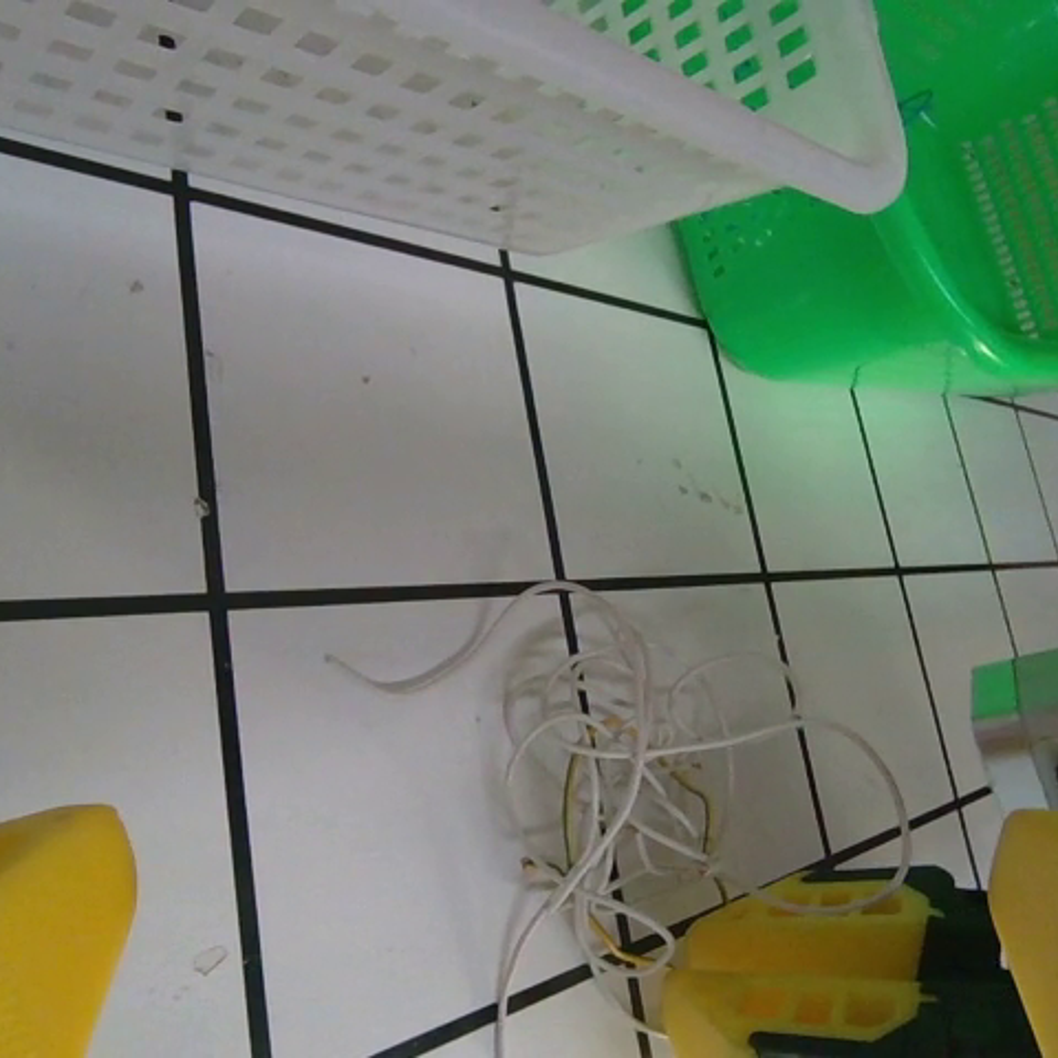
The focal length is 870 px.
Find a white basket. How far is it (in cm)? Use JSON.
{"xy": [503, 122], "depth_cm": 17.6}
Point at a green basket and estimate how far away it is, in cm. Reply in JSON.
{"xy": [1023, 270], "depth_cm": 53.0}
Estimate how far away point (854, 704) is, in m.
0.333
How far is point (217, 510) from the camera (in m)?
0.192
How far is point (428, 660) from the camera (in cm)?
21.6
